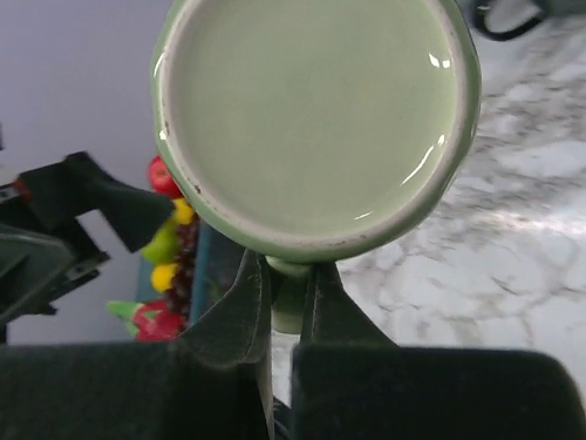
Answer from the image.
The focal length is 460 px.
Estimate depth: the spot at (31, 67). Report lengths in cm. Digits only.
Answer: 73.7
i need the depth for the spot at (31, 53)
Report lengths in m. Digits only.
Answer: 0.735
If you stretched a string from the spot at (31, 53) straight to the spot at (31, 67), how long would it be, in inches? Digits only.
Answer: 0.9
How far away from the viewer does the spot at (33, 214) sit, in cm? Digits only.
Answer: 36.9
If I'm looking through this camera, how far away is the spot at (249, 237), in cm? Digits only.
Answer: 10.6
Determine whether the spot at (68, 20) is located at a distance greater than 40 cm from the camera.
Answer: yes
